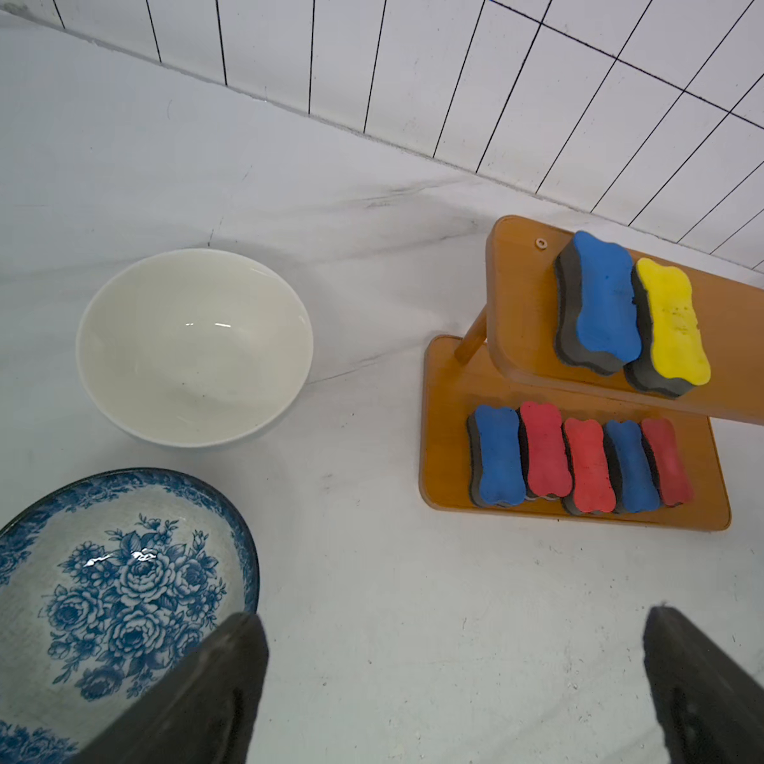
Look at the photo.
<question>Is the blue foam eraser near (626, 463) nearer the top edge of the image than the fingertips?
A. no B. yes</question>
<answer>B</answer>
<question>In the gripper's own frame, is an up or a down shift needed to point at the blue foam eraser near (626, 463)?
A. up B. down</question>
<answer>B</answer>
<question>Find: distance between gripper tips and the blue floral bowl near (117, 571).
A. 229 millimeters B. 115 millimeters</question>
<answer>A</answer>
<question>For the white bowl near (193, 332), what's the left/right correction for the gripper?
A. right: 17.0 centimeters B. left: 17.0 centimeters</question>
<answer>B</answer>
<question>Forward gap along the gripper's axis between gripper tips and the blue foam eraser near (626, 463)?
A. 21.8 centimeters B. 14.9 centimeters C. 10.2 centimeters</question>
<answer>A</answer>
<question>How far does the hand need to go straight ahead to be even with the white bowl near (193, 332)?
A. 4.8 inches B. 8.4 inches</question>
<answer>B</answer>
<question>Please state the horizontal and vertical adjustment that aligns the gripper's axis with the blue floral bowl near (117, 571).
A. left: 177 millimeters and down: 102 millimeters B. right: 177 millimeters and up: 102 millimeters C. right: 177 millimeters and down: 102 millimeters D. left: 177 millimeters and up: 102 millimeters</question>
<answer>A</answer>
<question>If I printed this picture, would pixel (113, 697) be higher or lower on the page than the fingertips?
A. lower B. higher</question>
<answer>A</answer>
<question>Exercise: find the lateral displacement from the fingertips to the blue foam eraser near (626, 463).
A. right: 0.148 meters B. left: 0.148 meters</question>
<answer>A</answer>
